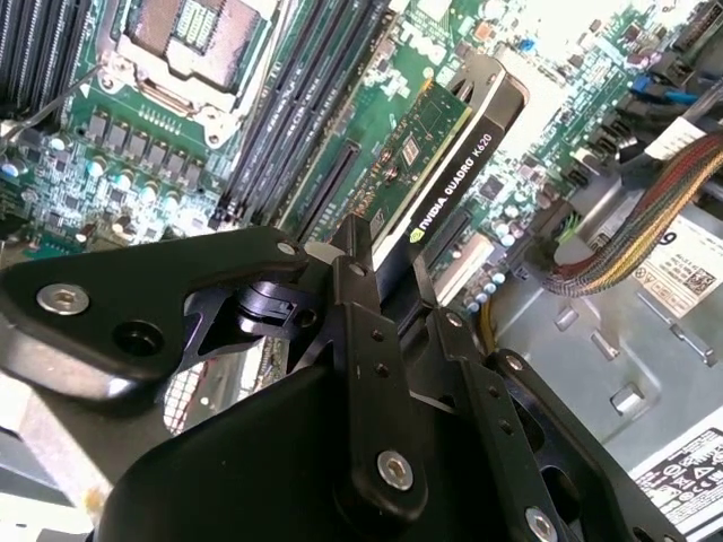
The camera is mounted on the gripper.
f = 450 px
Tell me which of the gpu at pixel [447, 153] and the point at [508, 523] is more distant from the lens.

I'd go with the gpu at pixel [447, 153].

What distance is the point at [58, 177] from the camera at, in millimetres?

247 mm.

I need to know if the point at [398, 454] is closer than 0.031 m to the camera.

nope

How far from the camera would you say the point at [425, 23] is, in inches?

8.7 in from the camera.

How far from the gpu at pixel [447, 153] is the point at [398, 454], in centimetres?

Just about 8.7 cm.

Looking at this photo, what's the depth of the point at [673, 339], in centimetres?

I'd say 19.7 cm.

